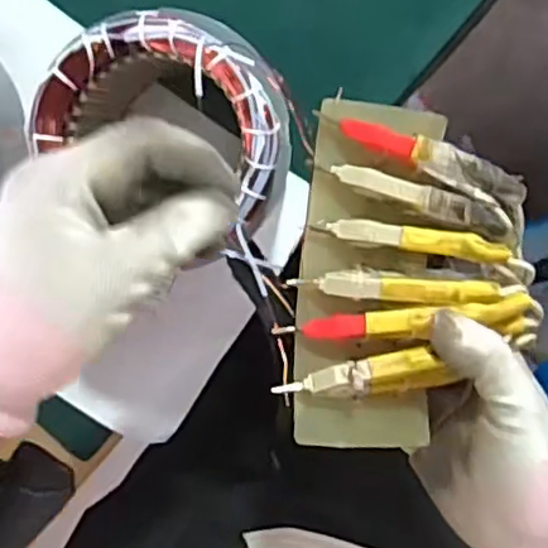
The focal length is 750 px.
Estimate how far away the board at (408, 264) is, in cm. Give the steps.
Edges: (406, 109), (406, 452)
Real span ~ 17.6 cm
Span in the image = 452 - 109 = 343 px
Depth = focal length * real span / span in the image = 750 * 17.6 / 343 = 38.5 cm
